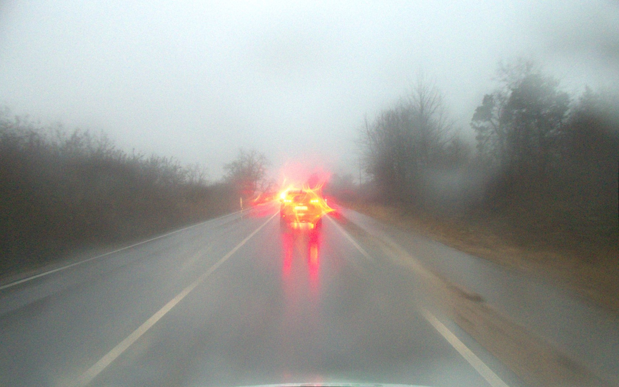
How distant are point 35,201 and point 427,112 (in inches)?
1576

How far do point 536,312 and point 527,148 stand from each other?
27.0m

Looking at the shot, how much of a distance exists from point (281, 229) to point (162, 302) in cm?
1398

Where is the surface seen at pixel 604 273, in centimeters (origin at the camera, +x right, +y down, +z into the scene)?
(603, 165, 1082)

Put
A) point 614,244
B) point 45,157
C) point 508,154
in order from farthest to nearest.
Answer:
point 508,154 → point 45,157 → point 614,244

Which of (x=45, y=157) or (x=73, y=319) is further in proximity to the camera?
(x=45, y=157)

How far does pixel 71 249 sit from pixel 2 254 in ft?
16.5

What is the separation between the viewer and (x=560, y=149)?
75.7ft

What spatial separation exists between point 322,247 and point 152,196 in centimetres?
1635

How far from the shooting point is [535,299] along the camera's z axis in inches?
338

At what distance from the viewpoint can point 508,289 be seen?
9.43m

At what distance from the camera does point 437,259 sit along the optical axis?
44.4ft

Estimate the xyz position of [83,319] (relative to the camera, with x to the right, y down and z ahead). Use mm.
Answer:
(-2865, 1520, 6452)

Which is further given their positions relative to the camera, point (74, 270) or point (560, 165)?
point (560, 165)

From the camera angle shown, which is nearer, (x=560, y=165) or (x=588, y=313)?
(x=588, y=313)

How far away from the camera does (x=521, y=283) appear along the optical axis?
32.7 feet

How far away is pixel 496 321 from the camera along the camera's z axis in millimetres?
6969

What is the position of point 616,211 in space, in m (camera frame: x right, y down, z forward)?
(6.79, 0.45, 11.70)

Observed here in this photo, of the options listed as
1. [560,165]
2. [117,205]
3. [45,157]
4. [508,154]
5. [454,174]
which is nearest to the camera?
[45,157]

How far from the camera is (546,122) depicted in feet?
93.5

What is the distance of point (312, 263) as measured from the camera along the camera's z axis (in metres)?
20.8

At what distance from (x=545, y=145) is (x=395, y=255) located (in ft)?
61.5

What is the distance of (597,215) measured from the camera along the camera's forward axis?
12095 mm
